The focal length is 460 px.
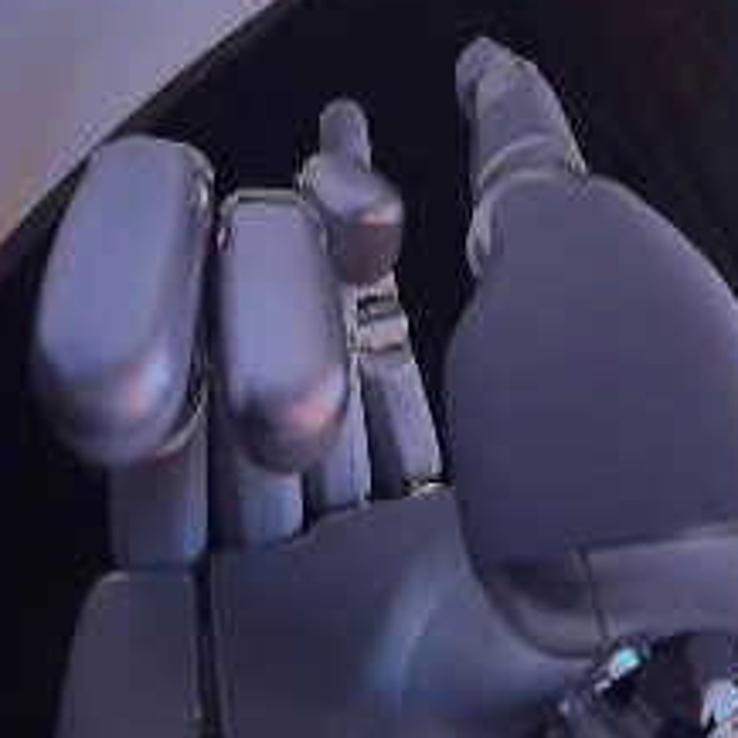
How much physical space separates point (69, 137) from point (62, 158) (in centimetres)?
1.0

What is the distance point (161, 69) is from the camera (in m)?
0.205

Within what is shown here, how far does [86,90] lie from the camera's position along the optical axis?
0.545 ft

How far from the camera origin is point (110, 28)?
151mm

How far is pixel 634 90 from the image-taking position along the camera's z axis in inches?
34.21

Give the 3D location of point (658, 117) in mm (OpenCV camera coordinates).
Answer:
(706, -469, 885)

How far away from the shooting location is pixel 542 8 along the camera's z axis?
81.0cm

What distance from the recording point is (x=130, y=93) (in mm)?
198

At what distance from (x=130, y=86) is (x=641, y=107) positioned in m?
1.089

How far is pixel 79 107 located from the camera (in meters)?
0.170

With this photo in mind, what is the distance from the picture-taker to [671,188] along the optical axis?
2.813 feet

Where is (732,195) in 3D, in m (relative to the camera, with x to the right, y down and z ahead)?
(1.004, -0.337, 0.955)

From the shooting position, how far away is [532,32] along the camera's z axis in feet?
2.581

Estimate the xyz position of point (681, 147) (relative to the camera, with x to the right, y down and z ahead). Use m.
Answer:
(0.784, -0.415, 0.901)
